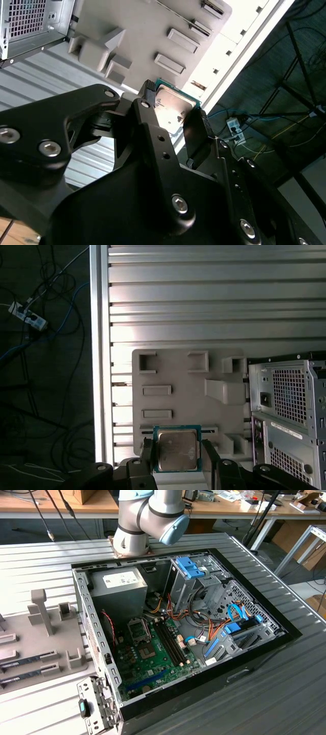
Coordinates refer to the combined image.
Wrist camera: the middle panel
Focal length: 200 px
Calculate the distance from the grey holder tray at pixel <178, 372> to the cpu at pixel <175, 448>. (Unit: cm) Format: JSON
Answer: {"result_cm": 24.7}
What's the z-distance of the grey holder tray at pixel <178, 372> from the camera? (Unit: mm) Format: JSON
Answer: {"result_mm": 393}
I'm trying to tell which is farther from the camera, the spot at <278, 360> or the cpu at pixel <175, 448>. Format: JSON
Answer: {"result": "spot at <278, 360>"}
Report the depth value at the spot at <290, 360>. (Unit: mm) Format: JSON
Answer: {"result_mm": 265}
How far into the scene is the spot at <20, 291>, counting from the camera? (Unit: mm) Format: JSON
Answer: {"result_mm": 1217}
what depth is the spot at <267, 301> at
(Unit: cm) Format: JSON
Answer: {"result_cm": 40.4}
